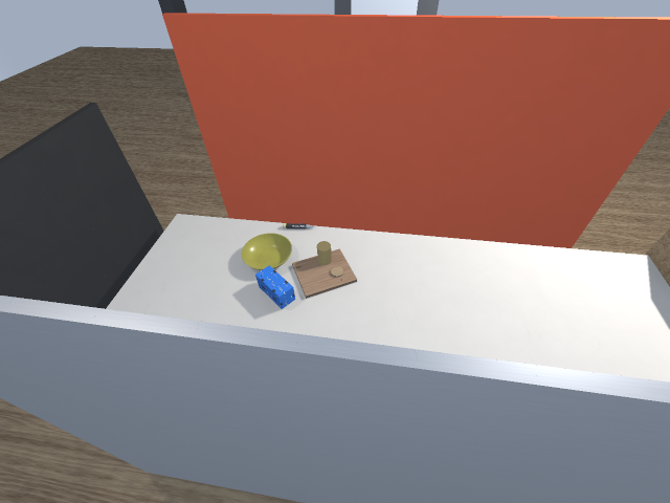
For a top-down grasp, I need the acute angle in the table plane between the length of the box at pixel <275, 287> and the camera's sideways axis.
46 deg
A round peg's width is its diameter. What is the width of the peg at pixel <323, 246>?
4.2 centimetres
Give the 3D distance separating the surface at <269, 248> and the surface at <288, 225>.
11.3 centimetres
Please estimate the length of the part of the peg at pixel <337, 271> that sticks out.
0.7 centimetres
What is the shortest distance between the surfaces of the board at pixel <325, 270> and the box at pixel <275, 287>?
2.8 centimetres
